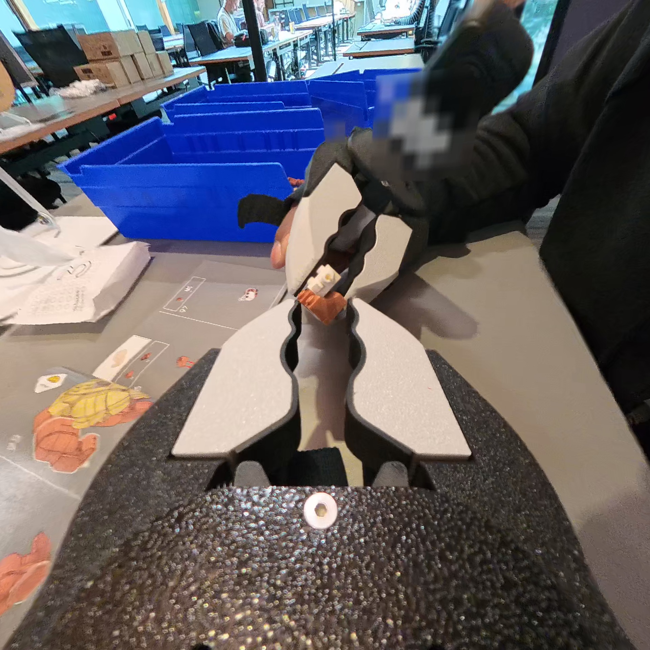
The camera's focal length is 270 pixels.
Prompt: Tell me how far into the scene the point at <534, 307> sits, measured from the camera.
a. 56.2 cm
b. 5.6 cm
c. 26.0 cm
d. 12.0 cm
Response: c

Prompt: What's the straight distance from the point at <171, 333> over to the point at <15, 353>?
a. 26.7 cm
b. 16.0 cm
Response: b

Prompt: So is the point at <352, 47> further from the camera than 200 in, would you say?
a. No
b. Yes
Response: a

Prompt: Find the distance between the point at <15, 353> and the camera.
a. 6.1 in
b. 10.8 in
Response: b

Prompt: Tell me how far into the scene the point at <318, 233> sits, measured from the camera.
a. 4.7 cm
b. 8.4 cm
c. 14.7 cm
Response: c

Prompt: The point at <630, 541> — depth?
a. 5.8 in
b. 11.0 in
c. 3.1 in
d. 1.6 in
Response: a

